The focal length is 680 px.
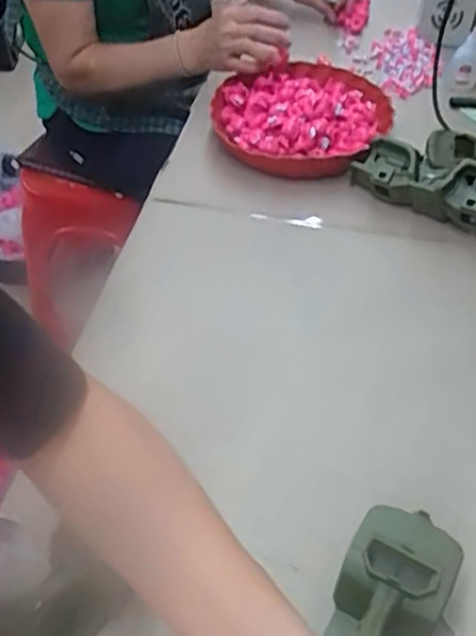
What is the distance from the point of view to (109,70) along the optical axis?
0.98 meters

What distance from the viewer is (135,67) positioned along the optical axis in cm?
97.4

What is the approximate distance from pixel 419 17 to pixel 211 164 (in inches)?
20.99

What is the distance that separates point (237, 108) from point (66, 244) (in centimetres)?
56.9

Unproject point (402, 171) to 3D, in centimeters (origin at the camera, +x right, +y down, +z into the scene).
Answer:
(19.6, -17.5, 81.0)

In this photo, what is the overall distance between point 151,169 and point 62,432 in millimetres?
873

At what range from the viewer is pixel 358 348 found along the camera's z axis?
0.83 meters

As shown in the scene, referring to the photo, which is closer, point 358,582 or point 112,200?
point 358,582

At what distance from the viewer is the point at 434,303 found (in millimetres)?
764

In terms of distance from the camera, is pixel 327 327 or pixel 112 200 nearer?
pixel 327 327

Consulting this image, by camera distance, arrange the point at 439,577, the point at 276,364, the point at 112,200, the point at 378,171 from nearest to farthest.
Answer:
the point at 439,577, the point at 378,171, the point at 276,364, the point at 112,200

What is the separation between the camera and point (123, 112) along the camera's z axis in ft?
3.84

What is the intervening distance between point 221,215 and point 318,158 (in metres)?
0.14

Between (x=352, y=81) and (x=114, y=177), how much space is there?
0.46 metres

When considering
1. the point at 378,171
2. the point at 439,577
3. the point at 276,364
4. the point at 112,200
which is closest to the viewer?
the point at 439,577

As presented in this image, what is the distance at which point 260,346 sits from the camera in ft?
2.98

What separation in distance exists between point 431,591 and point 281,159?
54.6 centimetres

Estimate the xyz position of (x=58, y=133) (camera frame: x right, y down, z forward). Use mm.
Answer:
(-314, -323, 1207)

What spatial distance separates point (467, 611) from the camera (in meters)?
0.54

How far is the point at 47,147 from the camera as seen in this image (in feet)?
4.10

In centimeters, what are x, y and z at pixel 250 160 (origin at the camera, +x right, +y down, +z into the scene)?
(1.6, -20.3, 88.4)

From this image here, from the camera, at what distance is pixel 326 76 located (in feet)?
3.22

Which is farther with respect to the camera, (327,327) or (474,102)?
(474,102)
